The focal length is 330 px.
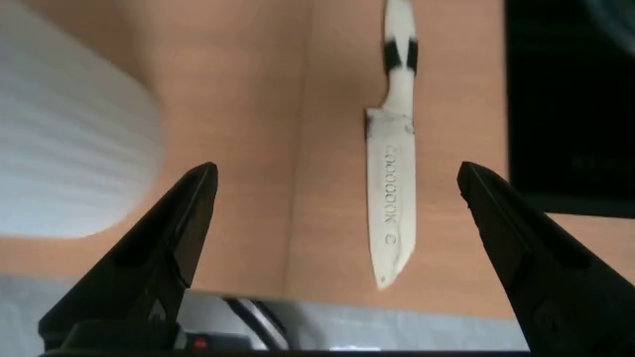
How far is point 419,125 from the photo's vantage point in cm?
32.5

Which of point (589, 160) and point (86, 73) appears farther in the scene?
point (589, 160)

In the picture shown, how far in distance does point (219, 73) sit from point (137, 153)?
121 millimetres

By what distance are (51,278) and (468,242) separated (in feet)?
1.296

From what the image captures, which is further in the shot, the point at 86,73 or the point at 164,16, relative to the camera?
the point at 164,16

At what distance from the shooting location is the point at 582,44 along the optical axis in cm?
33.7

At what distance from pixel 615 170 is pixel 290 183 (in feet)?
1.042

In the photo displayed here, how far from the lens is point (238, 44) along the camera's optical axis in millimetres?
350

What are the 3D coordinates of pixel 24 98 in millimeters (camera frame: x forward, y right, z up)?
(176, -159, 43)

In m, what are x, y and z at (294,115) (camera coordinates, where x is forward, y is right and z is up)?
(0.331, -0.022, 0.064)

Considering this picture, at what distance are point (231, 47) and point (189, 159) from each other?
0.427 ft

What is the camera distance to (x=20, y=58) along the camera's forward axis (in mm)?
178

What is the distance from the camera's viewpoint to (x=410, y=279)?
0.296 m

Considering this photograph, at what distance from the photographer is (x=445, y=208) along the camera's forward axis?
0.309 metres

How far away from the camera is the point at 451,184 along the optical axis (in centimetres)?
31.3

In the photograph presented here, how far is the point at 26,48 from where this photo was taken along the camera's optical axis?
0.604 ft

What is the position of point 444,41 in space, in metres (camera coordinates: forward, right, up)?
(0.345, 0.138, 0.146)

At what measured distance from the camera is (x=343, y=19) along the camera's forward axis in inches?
13.96

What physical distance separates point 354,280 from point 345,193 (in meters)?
0.080

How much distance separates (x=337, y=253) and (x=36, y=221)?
0.759 feet
